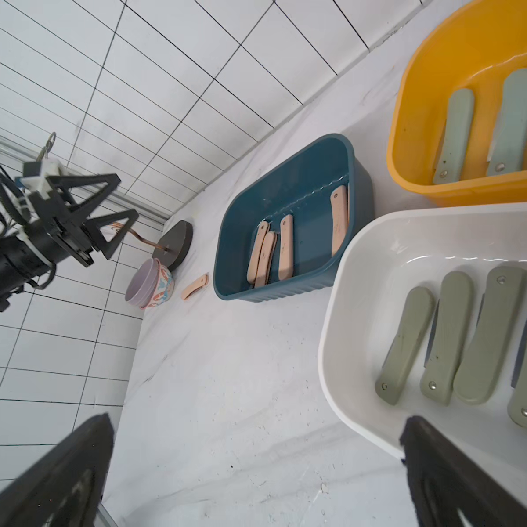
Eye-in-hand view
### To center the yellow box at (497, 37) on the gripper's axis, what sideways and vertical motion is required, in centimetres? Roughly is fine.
right by 21 centimetres / up by 14 centimetres

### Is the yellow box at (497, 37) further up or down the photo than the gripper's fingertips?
up

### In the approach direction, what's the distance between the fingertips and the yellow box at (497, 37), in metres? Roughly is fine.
0.25 metres

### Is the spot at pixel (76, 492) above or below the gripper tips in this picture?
below

